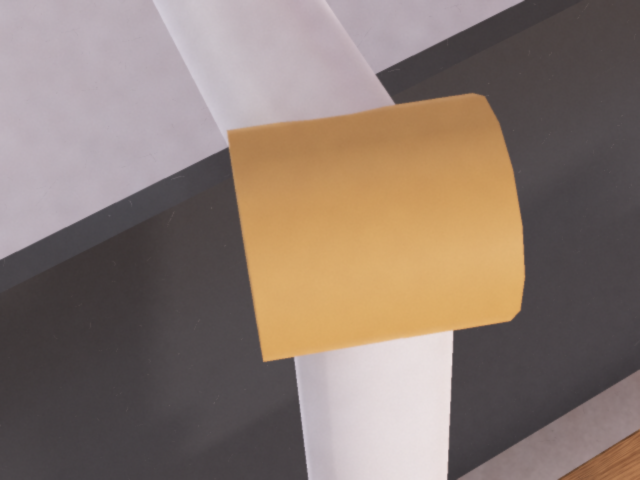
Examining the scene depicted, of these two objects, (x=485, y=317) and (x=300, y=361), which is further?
(x=300, y=361)

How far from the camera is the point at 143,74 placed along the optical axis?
209.5 cm

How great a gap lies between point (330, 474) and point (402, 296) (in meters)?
0.142

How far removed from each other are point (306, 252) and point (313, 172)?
28 millimetres

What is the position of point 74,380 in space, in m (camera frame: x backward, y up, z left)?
(-0.807, -0.097, 0.169)

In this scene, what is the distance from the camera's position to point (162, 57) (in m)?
2.112

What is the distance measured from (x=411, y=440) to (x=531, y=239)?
0.617 m

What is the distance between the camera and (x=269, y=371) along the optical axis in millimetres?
989

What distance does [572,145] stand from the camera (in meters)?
0.952

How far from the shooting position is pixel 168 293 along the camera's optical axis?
0.780 m

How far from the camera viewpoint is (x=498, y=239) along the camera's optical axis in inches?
15.69

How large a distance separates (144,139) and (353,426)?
5.261 feet

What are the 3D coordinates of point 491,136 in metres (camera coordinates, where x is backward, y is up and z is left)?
(-0.405, 0.036, -0.059)

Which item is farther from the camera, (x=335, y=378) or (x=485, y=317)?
(x=335, y=378)

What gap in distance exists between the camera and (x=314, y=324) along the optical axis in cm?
40.6

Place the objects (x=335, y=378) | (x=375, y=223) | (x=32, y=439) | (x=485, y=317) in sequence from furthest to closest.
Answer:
1. (x=32, y=439)
2. (x=335, y=378)
3. (x=485, y=317)
4. (x=375, y=223)

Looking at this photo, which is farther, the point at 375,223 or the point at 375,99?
the point at 375,99

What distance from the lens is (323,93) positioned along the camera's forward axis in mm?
437

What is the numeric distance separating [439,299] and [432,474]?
0.139 meters

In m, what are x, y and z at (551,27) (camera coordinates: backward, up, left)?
(-0.772, 0.140, -0.152)

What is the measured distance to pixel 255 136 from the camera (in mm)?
414

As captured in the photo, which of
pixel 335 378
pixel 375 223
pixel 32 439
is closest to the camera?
pixel 375 223

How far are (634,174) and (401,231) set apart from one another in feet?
2.443
